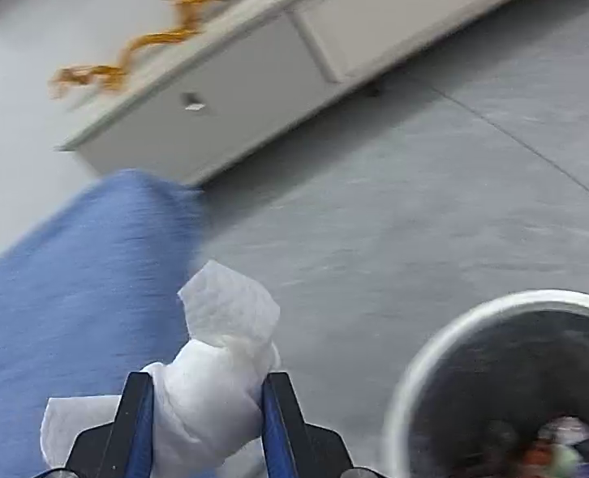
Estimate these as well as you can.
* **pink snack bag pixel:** Not in the image.
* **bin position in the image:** (532, 420)
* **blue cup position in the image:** Blue cup not visible.
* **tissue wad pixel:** (216, 395)
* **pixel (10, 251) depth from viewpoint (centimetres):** 50.8
